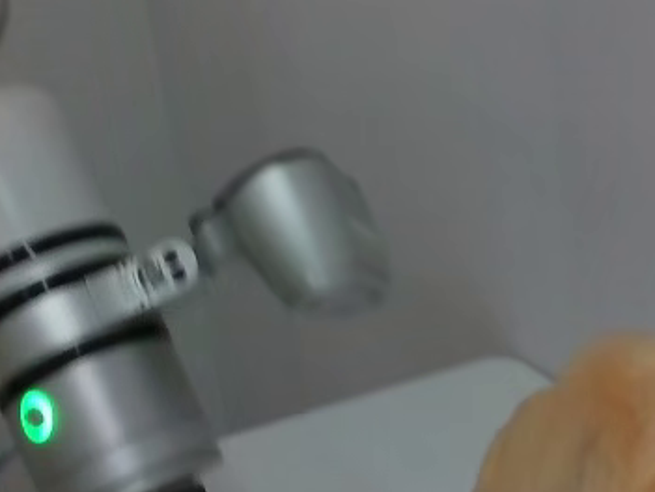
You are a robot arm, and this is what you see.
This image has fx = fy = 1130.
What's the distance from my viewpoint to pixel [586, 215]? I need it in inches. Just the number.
27.7
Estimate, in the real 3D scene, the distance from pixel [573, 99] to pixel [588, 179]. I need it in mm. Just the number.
51
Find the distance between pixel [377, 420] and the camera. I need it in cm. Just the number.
80.1
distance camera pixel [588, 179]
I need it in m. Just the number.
0.692
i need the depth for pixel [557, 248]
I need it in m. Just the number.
0.742
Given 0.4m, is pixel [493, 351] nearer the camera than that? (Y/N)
N.
